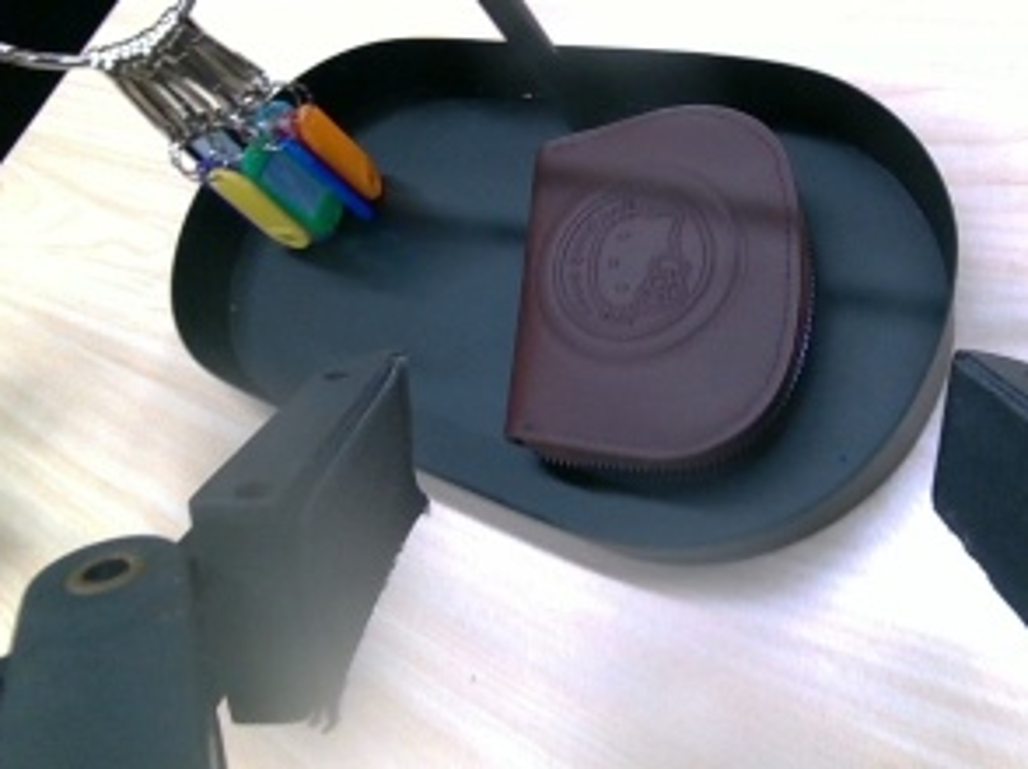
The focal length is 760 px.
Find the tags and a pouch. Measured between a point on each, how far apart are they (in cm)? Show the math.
Tags: at (288, 176), depth ≈ 28.9 cm
Pouch: at (662, 288), depth ≈ 21.7 cm
Offset across the image ≈ 14.5 cm
Depth offset = 28.9 − 21.7 = 7.2 cm
Straight-line distance = √(offset across the image² + depth offset²) = √(14.5² + 7.2²) = 16.2 cm
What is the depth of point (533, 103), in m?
0.30
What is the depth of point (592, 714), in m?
0.20
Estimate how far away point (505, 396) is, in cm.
25.3
